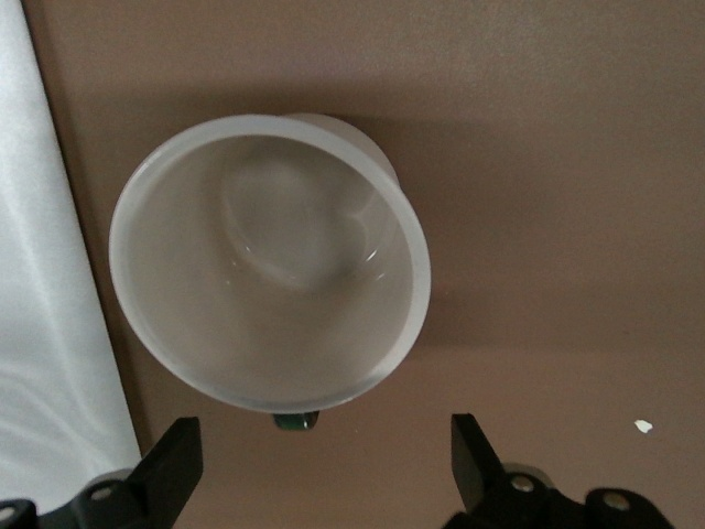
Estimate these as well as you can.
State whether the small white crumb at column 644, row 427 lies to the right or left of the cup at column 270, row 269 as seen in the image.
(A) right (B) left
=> A
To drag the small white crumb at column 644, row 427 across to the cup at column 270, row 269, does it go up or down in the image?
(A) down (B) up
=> B
